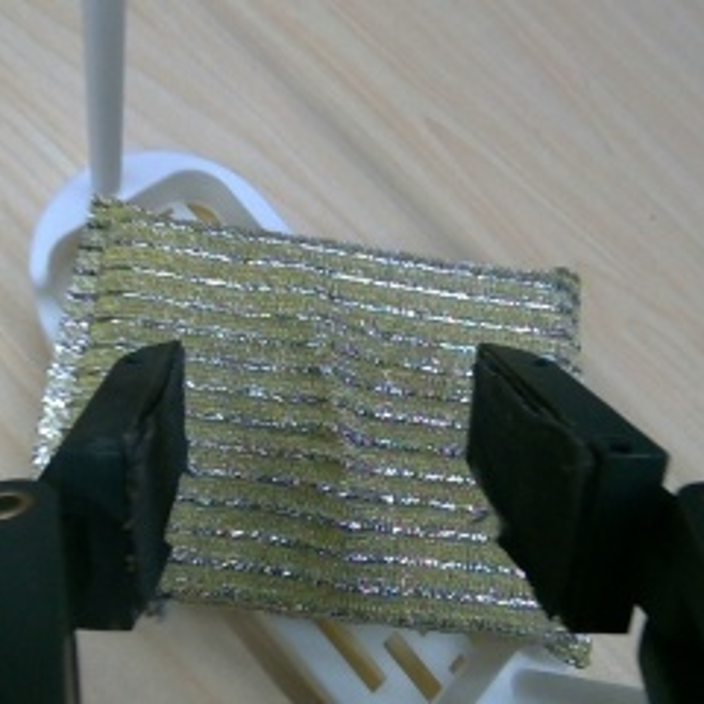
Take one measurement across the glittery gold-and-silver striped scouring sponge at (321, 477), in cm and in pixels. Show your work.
Actual size ≈ 8.2 cm
Opposite edges: (301, 614), (357, 248)
Size in the image = √((357 - 301)² + (614 - 248)²) = 370 px
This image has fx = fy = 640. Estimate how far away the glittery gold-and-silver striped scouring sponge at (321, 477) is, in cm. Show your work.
Depth = focal length × actual size / size in the image = 640 × 8.2 / 370 = 14.2 cm
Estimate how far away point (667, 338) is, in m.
0.218
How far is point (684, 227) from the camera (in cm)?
23.7
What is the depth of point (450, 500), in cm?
13.9
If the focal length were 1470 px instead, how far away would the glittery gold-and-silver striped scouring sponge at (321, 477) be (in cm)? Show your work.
Depth = focal length × actual size / size in the image = 1470 × 8.2 / 370 = 32.6 cm
